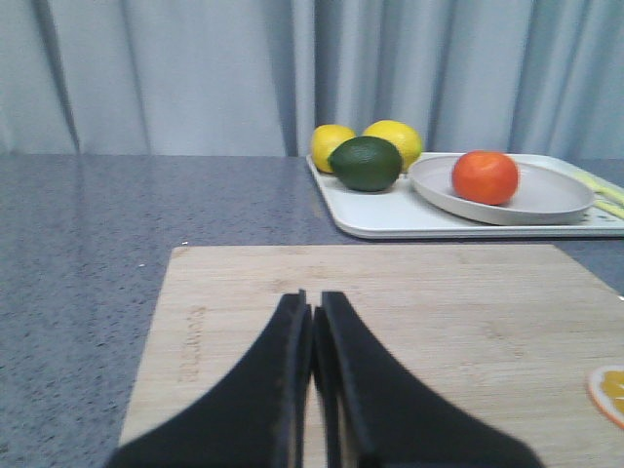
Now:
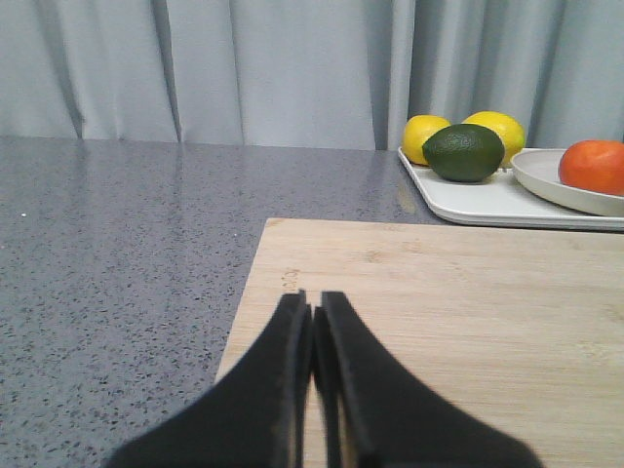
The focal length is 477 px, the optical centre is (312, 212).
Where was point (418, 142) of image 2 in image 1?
[325, 153]
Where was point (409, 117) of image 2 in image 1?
[315, 123]
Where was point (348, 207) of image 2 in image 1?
[258, 224]
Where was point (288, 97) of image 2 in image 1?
[194, 104]
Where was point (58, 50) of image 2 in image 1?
out of view
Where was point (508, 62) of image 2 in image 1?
[406, 71]
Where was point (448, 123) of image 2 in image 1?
[351, 133]
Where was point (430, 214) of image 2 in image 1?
[337, 229]
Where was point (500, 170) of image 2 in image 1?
[402, 176]
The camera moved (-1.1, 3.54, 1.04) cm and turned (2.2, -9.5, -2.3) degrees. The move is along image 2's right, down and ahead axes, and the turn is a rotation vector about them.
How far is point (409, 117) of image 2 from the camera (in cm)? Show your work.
In image 1: (315, 123)
Lens distortion: small
Without the rotation = (315, 123) rotated by (-2.2, 9.5, 2.3) degrees = (398, 142)
Parallax in y = 142 - 117 = 25 px
Pixels from centre = 142 - 212 = -70 px
Depth = (focal length · move down - pixels from centre · move ahead) / parallax = (477 · 3.54 - (-70) · 1.04) / 25 = (1688.58 - (-72.8)) / 25 = 1761.38 / 25 = 70.5 cm
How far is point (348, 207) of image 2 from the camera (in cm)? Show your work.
In image 1: (258, 224)
Lens distortion: small
Without the rotation = (258, 224) rotated by (-2.2, 9.5, 2.3) degrees = (337, 242)
Parallax in y = 242 - 207 = 35 px
Pixels from centre = 242 - 212 = 30 px
Depth = (focal length · move down - pixels from centre · move ahead) / parallax = (477 · 3.54 - 30 · 1.04) / 35 = (1688.58 - 31.2) / 35 = 1657.38 / 35 = 47.4 cm
